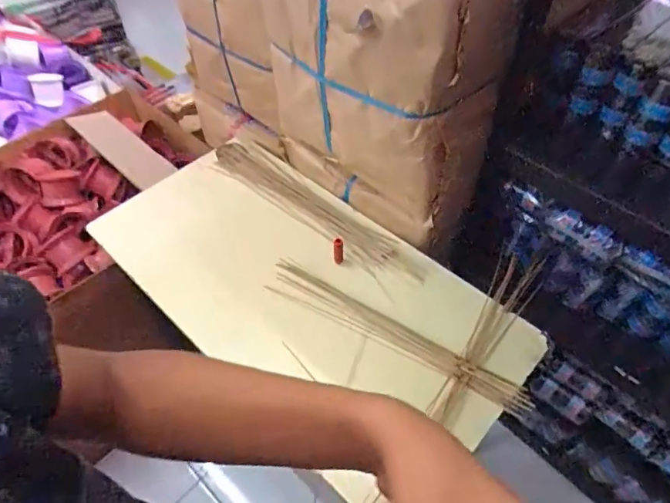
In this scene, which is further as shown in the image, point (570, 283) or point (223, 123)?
point (223, 123)

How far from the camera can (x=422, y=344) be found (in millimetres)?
725

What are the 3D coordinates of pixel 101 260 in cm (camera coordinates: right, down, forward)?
(-54.3, 2.1, 108.1)

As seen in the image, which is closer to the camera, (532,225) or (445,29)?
(445,29)

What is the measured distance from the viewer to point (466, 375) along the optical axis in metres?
0.688

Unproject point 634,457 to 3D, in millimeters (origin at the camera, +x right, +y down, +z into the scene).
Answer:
(716, 491, 1101)

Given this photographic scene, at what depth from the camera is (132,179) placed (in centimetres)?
132.6

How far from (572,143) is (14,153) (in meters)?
1.355

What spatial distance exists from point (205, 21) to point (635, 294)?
1066mm

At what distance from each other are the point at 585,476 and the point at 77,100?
192.2 centimetres

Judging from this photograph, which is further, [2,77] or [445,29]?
[2,77]

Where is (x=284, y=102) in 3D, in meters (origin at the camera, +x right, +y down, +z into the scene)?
(-0.101, -0.297, 0.923)

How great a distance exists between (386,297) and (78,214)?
909 mm

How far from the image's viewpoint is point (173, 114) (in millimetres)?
1525

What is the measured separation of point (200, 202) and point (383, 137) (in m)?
0.496

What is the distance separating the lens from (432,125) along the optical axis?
0.671 m

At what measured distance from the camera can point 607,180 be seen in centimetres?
78.7

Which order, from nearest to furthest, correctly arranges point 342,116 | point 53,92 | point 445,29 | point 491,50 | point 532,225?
point 445,29
point 491,50
point 342,116
point 532,225
point 53,92

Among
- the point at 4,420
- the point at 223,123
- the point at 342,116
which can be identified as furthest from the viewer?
the point at 223,123

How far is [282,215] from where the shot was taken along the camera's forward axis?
0.992 m

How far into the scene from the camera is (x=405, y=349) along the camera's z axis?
731 millimetres

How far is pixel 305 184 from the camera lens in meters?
0.998

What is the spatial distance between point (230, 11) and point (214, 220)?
0.433 m
